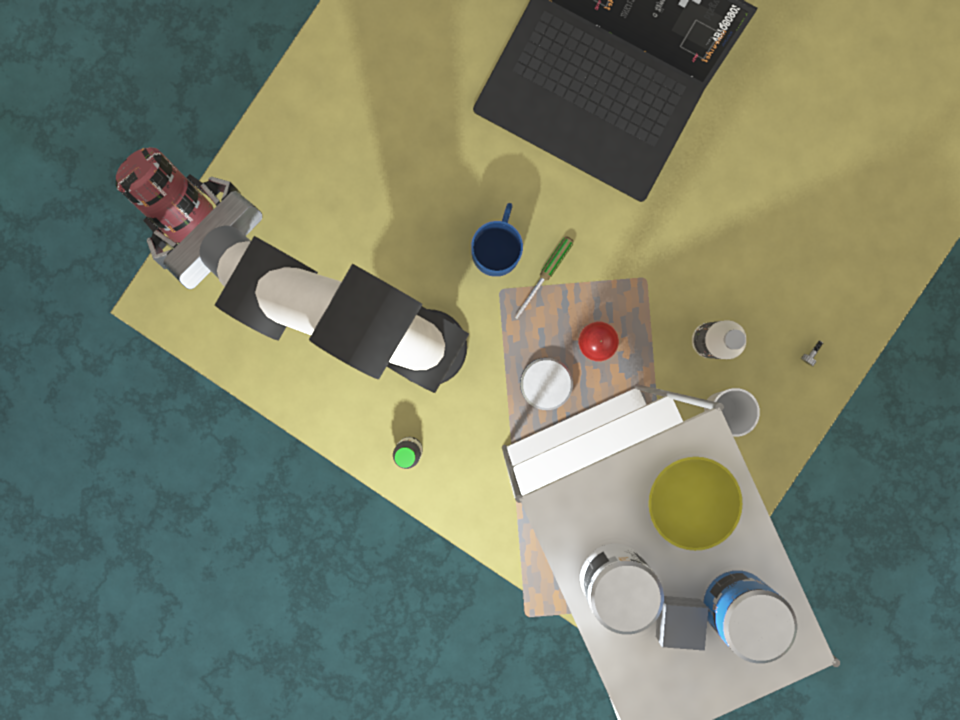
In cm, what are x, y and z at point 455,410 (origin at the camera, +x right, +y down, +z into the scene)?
(-4.0, 8.3, 189.8)

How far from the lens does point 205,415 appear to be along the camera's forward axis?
272.6 centimetres

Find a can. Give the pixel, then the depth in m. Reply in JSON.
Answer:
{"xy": [546, 383], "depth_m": 1.862}

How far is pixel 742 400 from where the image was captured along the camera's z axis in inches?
72.54

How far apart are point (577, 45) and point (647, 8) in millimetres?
138

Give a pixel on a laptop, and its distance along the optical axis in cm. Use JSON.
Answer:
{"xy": [610, 80], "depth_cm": 188.0}

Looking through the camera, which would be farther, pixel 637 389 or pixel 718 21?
pixel 637 389

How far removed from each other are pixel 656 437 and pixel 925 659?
1831 mm

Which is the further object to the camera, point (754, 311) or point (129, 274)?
point (129, 274)

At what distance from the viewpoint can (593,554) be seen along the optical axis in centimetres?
123.7

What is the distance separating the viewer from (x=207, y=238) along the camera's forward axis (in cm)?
155.2

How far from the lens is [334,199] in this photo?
1.893 meters

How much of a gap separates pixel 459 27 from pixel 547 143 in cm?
24.0

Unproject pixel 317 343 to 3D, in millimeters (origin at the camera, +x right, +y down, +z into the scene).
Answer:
(-186, -19, 1316)

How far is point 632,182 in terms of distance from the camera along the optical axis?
74.12 inches

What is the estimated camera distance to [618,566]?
3.762 ft

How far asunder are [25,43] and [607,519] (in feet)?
6.913

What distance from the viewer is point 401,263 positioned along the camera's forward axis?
1.894 metres
